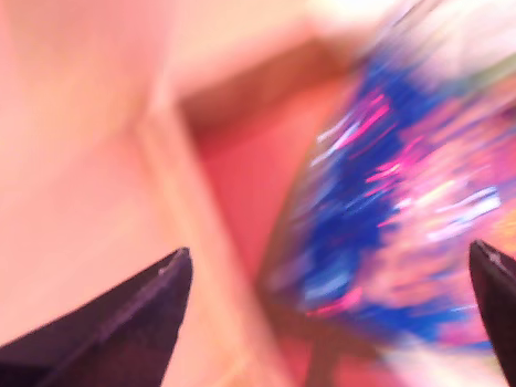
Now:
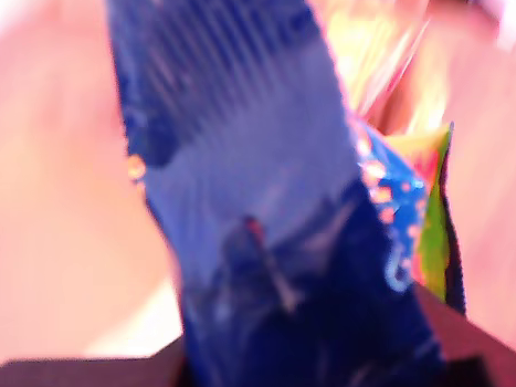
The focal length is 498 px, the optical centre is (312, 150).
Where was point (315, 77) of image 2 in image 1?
moved
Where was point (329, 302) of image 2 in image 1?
moved
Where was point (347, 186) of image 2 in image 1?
moved
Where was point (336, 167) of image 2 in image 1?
moved
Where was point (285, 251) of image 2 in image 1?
moved
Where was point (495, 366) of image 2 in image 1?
on the gripper
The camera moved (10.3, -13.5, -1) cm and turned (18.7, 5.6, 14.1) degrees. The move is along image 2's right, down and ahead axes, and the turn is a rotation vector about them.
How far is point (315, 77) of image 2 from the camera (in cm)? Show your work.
In image 1: it moved, so can't triangulate
Depth ≈ 6.6 cm
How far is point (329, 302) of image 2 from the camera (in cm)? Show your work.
In image 1: it moved, so can't triangulate
Depth ≈ 6.2 cm
